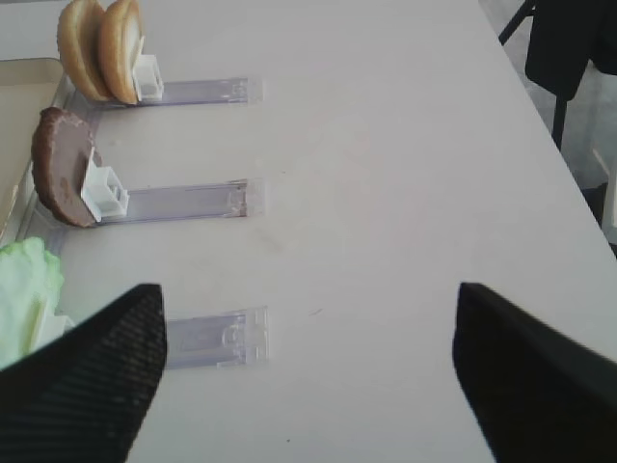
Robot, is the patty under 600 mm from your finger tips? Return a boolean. True
